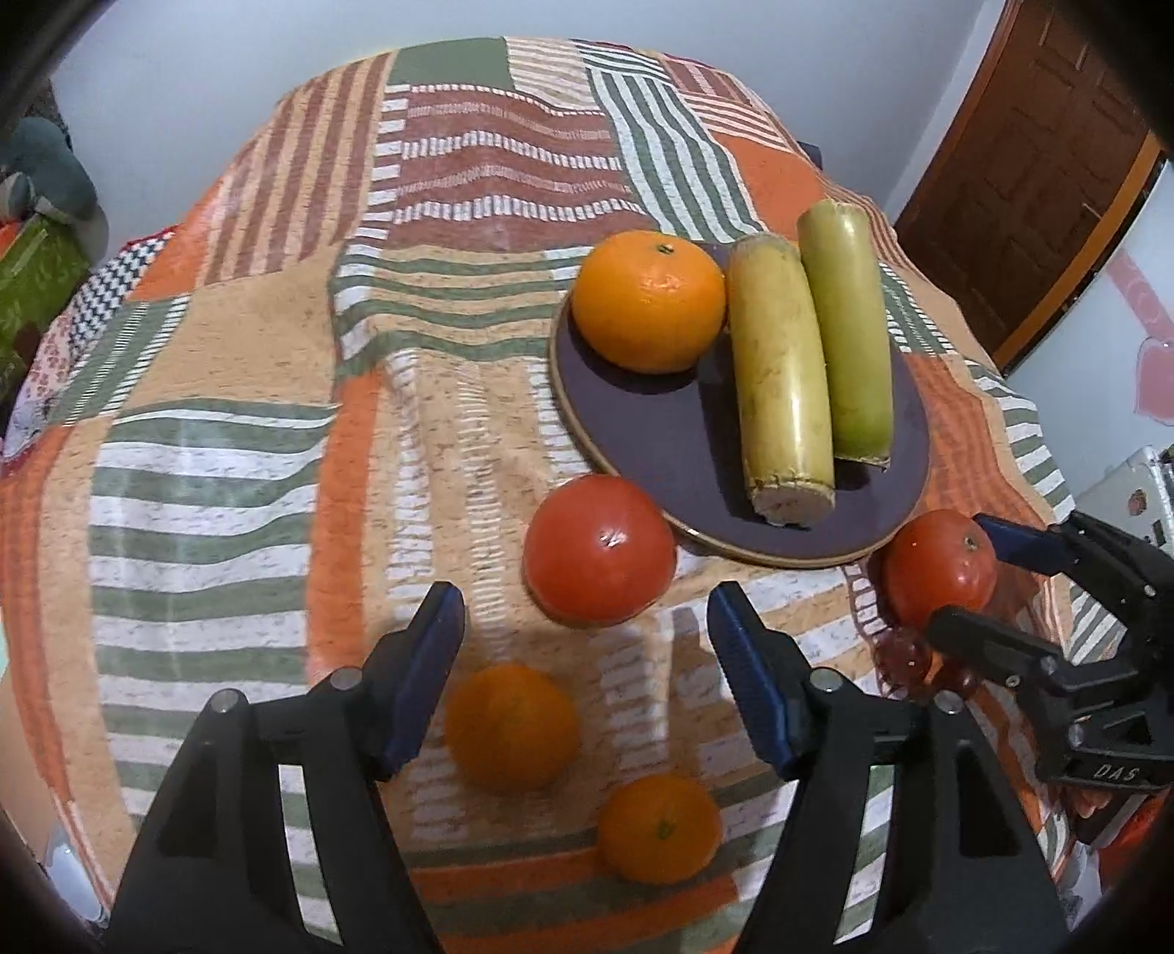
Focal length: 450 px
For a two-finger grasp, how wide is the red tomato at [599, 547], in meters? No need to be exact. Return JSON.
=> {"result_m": 0.04}
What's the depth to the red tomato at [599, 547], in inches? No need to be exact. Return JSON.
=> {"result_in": 5}
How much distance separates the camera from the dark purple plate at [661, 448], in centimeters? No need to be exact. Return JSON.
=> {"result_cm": 17}
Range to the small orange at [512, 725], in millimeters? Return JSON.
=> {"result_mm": 101}
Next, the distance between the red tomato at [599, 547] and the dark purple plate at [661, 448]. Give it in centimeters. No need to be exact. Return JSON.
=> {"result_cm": 6}
